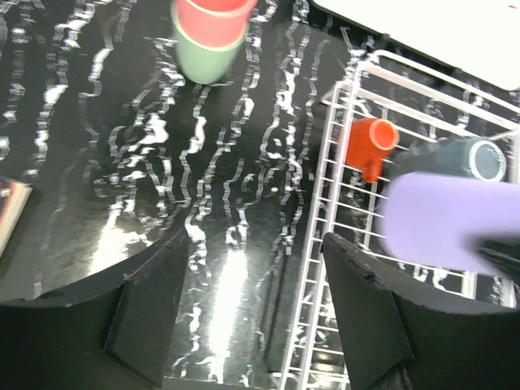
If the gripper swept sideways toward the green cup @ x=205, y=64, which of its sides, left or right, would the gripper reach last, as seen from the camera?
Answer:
Left.
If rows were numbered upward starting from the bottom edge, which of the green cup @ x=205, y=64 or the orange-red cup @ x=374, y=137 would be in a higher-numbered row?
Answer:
The green cup.
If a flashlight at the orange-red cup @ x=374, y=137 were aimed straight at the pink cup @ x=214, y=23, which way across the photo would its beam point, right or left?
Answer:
Left.
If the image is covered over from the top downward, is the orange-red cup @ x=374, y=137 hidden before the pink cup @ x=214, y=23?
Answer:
No.
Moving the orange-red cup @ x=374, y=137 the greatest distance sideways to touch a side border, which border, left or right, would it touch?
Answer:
Left.
